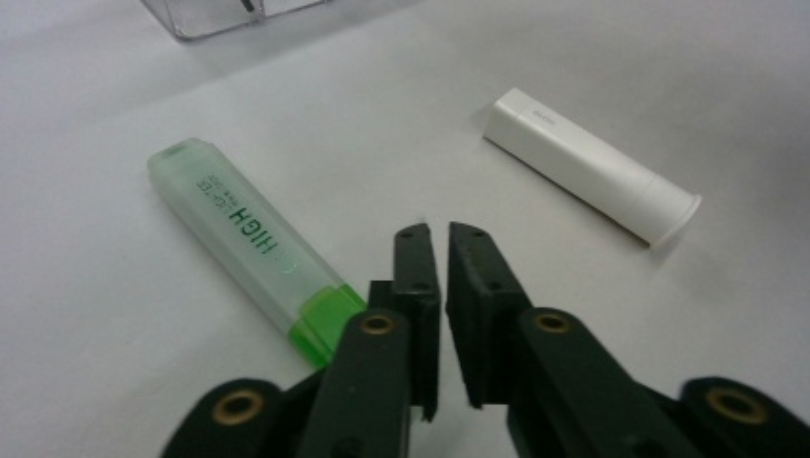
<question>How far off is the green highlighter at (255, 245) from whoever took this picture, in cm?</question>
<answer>13.0 centimetres</answer>
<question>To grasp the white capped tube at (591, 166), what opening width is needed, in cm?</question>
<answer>2.5 centimetres</answer>
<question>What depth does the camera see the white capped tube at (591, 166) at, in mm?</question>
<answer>167 millimetres</answer>
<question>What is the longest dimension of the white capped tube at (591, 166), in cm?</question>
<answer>8.7 centimetres</answer>
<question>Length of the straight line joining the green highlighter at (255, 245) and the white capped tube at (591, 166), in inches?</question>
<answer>5.2 inches</answer>
